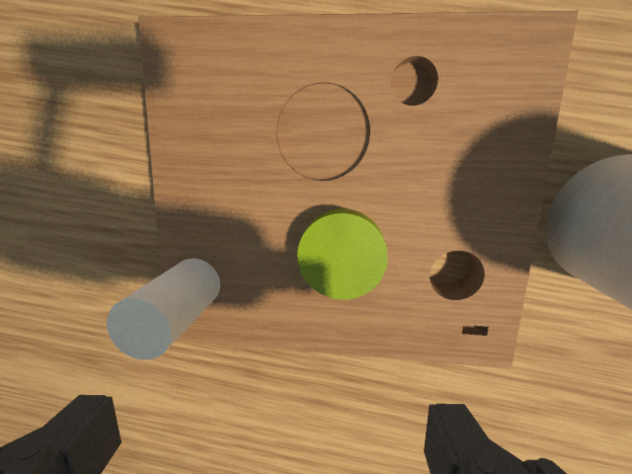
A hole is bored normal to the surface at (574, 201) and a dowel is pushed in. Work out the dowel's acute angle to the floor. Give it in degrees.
0°
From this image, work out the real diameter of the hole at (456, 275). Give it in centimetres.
3.0cm
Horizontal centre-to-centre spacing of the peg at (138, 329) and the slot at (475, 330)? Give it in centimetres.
17.1cm
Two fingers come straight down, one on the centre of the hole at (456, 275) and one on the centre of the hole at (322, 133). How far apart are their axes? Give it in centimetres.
11.0cm
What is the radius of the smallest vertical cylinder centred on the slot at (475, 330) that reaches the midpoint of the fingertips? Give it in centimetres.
10.0cm
